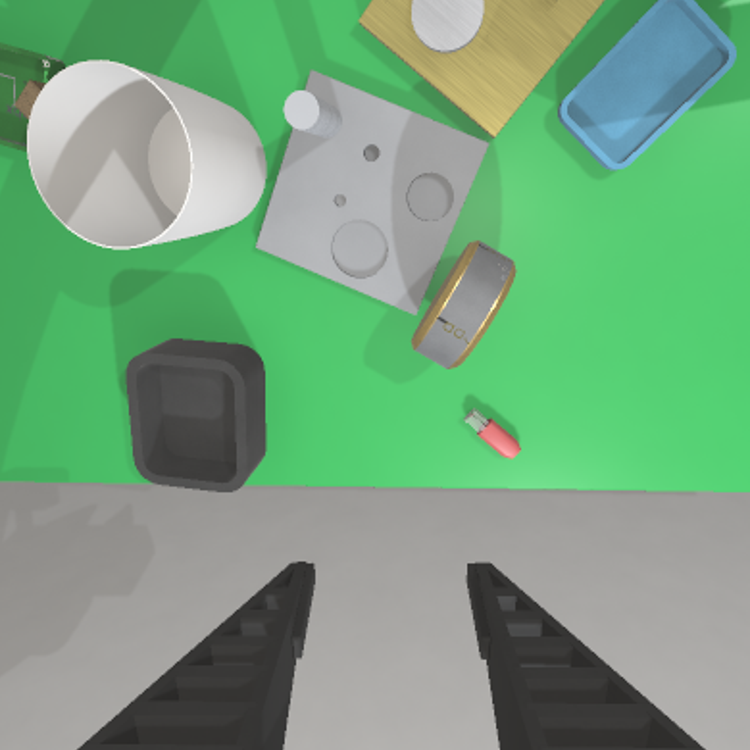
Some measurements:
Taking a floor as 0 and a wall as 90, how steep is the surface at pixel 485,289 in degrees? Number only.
32
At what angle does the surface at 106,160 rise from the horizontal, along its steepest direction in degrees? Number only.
89
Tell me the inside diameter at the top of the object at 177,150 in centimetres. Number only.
9.6
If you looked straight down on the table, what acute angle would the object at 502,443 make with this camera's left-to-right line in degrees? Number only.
39
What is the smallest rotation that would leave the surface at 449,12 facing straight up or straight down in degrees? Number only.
0
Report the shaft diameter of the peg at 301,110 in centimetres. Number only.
2.2
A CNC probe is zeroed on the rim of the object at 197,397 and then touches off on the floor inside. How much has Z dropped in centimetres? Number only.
3.5
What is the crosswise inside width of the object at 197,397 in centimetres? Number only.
8.0
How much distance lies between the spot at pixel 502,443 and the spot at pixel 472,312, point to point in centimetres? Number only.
14.2
